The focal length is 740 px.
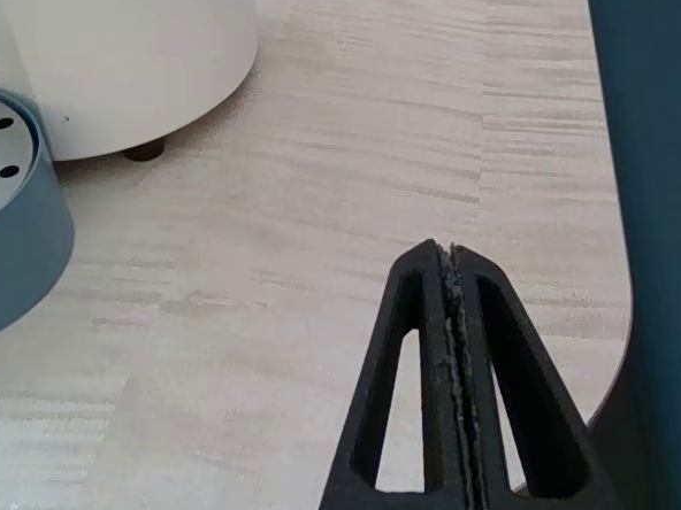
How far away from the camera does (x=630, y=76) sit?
946mm

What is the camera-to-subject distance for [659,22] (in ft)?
3.397

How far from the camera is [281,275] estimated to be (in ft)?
1.023

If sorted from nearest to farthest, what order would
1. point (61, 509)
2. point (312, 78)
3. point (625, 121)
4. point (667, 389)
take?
1. point (61, 509)
2. point (312, 78)
3. point (667, 389)
4. point (625, 121)

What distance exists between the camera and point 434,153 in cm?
36.6

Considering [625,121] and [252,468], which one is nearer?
[252,468]

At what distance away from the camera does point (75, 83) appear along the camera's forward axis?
1.119 feet

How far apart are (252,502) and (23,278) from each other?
0.135 m

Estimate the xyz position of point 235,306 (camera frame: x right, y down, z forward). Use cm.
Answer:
(-4.2, 2.1, 30.3)

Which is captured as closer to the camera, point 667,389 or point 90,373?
point 90,373

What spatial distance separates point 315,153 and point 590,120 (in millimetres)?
140

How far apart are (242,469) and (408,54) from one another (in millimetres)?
274

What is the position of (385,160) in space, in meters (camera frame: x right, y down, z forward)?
(0.022, -0.045, 0.364)

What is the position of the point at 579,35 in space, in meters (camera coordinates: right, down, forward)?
(0.141, -0.129, 0.440)

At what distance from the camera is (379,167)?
36.0cm

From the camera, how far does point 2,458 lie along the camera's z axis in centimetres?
26.0

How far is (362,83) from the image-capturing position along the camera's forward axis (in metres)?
0.417

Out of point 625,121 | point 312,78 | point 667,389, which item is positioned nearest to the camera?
point 312,78

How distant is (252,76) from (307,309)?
18.7 cm

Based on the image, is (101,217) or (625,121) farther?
(625,121)

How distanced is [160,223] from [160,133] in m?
0.054

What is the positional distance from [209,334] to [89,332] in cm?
4.9

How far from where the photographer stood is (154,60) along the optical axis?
352mm
